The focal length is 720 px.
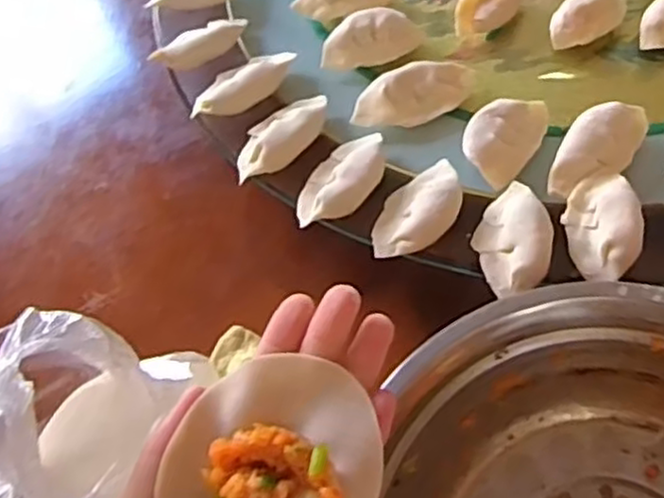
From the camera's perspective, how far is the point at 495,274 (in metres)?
0.38

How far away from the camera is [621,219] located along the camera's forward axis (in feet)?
1.18

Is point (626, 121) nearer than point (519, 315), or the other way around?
point (519, 315)

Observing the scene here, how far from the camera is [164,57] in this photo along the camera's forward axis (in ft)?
1.60

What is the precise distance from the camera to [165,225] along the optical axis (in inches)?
19.33

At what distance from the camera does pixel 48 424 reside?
0.43 meters

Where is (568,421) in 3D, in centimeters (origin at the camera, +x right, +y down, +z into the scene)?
(12.4, 9.1, 37.5)

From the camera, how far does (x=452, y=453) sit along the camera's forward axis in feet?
1.18

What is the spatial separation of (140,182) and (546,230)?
0.940 ft

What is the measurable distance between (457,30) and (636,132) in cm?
14.5

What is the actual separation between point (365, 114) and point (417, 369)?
0.18 m

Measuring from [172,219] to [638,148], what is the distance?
0.30 m

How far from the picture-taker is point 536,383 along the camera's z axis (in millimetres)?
368

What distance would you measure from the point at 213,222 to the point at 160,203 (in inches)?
1.79

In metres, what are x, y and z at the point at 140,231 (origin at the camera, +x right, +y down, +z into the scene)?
(-0.121, -0.014, 0.494)

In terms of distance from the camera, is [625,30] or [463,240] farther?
[625,30]

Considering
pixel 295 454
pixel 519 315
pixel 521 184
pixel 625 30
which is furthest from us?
pixel 625 30

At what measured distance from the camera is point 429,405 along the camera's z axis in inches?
13.68

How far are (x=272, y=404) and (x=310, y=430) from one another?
17 mm

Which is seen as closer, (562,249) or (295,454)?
(295,454)

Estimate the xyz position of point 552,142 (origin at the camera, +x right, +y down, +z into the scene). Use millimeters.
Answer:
(132, -63, 413)

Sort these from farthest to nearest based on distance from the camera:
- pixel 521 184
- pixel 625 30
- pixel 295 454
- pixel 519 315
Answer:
pixel 625 30 > pixel 521 184 > pixel 519 315 > pixel 295 454

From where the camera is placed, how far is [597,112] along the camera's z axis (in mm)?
400
